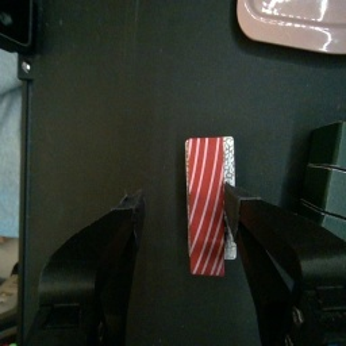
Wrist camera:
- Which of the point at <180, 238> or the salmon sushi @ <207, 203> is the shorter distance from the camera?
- The salmon sushi @ <207, 203>
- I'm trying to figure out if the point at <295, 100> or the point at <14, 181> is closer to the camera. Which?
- The point at <295, 100>
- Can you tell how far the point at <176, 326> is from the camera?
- 0.176 metres
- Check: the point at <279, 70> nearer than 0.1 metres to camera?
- No
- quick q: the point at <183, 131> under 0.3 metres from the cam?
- Yes
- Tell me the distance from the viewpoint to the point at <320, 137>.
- 0.147 metres
